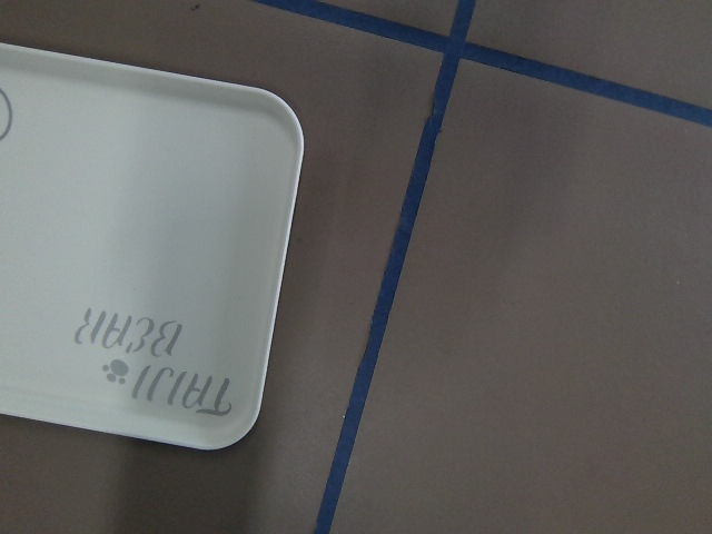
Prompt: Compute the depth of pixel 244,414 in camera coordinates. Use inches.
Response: 12.9 in

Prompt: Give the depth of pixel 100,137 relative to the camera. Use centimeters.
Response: 31.8 cm

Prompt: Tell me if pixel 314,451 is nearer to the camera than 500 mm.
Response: yes

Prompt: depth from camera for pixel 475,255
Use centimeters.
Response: 32.6 cm

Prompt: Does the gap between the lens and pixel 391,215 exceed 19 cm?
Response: yes

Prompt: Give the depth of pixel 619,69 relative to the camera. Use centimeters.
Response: 31.9 cm

